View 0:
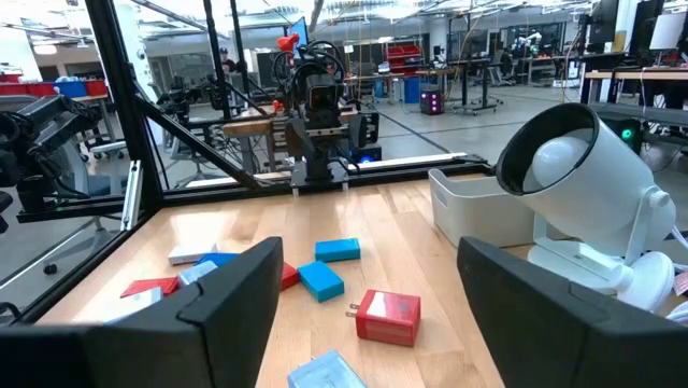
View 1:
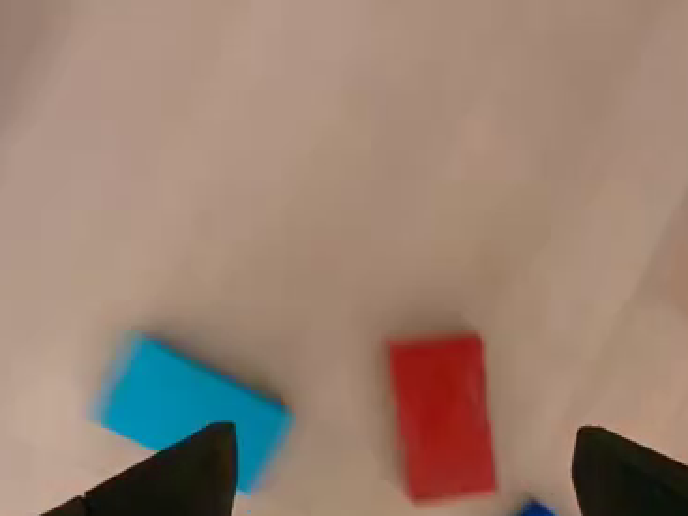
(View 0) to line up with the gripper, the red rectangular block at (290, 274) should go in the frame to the right.
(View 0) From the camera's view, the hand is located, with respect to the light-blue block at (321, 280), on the right.
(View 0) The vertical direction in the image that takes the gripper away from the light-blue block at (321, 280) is up.
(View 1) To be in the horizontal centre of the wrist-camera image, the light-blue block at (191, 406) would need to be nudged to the right.
